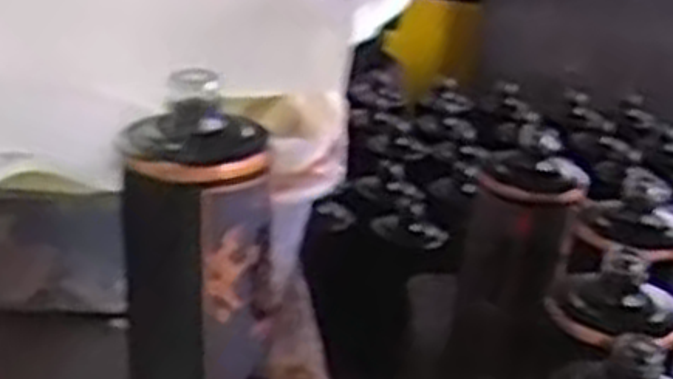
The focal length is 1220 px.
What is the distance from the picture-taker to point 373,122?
5.226ft

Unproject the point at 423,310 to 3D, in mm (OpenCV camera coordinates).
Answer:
(76, 105, 1062)

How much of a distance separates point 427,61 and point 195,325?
175.8 centimetres

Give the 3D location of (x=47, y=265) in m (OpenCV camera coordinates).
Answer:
(-0.178, 0.047, 0.747)

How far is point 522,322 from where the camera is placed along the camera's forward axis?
33.47 inches

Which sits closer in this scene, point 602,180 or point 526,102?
point 602,180

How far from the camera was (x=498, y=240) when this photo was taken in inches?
34.21

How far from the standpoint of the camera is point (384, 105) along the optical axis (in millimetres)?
1650

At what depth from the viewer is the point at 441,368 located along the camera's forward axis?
0.918 m

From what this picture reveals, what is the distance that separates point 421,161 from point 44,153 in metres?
0.883

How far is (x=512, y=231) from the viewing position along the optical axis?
0.863 m

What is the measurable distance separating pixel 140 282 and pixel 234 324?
0.054 m

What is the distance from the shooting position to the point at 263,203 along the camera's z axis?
0.618 metres

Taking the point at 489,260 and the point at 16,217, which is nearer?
the point at 16,217

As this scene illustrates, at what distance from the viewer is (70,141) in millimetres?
708

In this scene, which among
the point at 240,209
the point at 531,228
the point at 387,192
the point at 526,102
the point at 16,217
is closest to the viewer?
the point at 240,209

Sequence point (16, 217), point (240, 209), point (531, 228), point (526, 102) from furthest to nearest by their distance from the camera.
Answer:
point (526, 102)
point (531, 228)
point (16, 217)
point (240, 209)

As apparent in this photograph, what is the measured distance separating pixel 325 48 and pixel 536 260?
0.221 m

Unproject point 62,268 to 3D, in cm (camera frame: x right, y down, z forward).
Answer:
(-16.8, 4.8, 74.8)

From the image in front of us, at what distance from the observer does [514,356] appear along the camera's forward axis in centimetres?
86.5

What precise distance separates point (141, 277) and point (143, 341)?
0.040 metres

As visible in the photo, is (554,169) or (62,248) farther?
(554,169)

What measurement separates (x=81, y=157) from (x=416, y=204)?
66.4 cm
